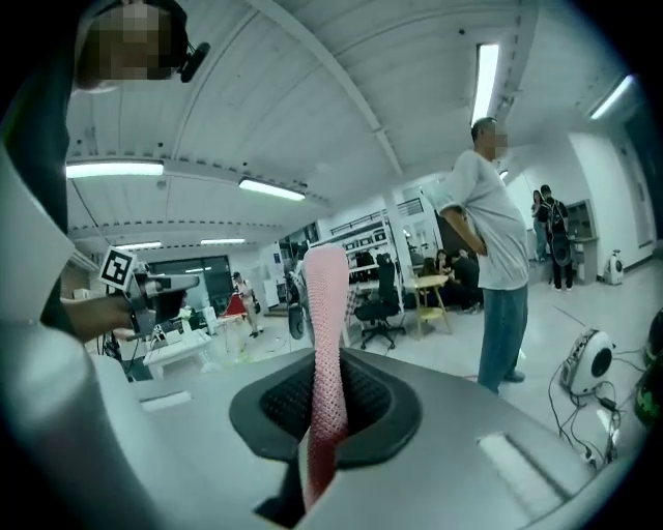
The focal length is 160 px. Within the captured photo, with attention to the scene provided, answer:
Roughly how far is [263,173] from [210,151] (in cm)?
90.0

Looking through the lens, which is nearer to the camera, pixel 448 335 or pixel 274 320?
pixel 448 335

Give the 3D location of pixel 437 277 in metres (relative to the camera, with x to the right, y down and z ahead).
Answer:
(1.388, 0.119, 1.825)

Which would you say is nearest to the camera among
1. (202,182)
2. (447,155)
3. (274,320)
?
(202,182)

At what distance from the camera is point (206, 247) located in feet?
13.604

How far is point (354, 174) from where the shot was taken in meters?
2.855

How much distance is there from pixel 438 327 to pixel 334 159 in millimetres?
3030

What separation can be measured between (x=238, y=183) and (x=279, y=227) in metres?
2.987

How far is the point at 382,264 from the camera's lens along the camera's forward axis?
212.3 cm

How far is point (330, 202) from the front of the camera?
3.889 meters

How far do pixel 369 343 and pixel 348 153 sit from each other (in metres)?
2.926

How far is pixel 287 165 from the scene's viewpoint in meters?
2.156

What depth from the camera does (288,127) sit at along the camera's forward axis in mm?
1469

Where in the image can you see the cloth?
(326,332)

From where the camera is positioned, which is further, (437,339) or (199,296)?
(199,296)

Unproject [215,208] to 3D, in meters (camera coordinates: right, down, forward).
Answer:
(-2.347, -1.225, 2.643)

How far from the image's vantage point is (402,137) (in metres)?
1.903

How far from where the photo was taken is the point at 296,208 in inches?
149.70
